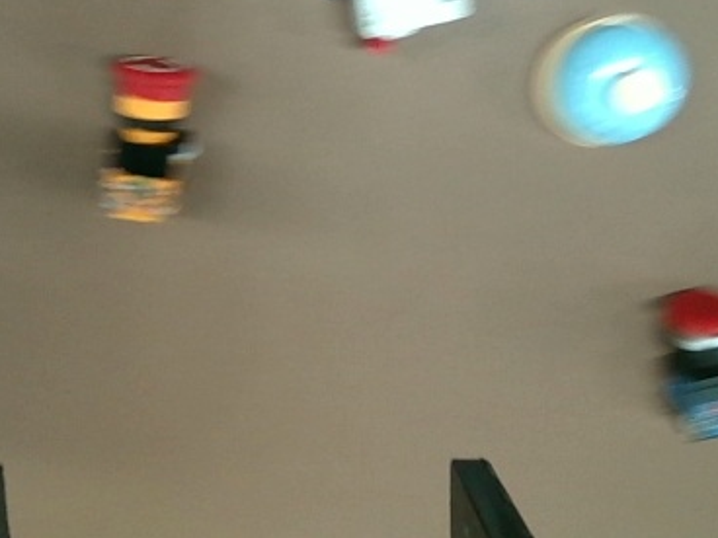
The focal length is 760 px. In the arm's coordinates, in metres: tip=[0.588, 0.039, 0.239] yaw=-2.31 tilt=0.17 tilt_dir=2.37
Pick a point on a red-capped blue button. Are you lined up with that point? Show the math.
Red-capped blue button: pixel (707, 361)
Where the gripper would land: (254, 185)
Error right in the image ≈ 0.241 m
Error up in the image ≈ -0.094 m
Image right, in the arm's axes = (cos(yaw), sin(yaw)) = (cos(-2.31), sin(-2.31)) = (-0.674, -0.739)
Image up, in the arm's axes = (-sin(yaw), cos(yaw)) = (0.739, -0.674)
Move = error right × image right + error up × image up = 0.241 × (-0.674, -0.739) + (-0.094) × (0.739, -0.674) = (-0.232, -0.115) m
Goal = tip + move = (0.588, 0.039) + (-0.232, -0.115) = (0.356, -0.076) m
Length of the move = √((-0.232)² + (-0.115)²) = 0.259 m
Lined up (within 0.02 m)? 0.259 ≥ 0.02, so no
